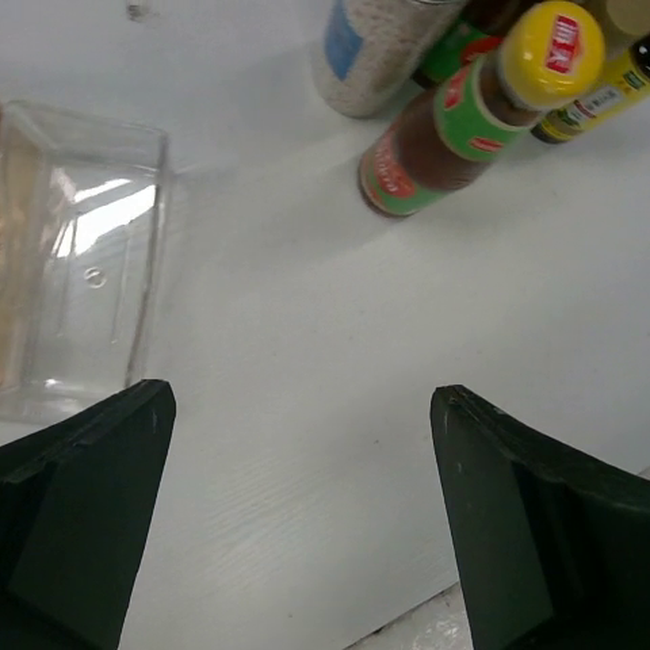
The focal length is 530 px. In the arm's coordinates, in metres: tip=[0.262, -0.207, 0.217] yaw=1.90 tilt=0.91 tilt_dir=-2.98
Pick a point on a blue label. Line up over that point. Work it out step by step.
Blue label: at (344, 44)
Going straight down, the gripper lands at: (249, 362)
Gap right in the picture ≈ 0.045 m
Gap up in the picture ≈ 0.173 m
Picture right, in the arm's axes = (cos(yaw), sin(yaw)) = (cos(1.90), sin(1.90)) = (-0.323, 0.946)
Picture up, in the arm's axes = (-sin(yaw), cos(yaw)) = (-0.946, -0.323)
Move = gap right × picture right + gap up × picture up = 0.045 × (-0.323, 0.946) + 0.173 × (-0.946, -0.323) = (-0.178, -0.013) m
Target = tip + move = (0.262, -0.207) + (-0.178, -0.013) = (0.084, -0.220) m
Distance to move = √((-0.178)² + (-0.013)²) = 0.178 m
Lined up before moving (within 0.02 m)? 0.178 ≥ 0.02, so no
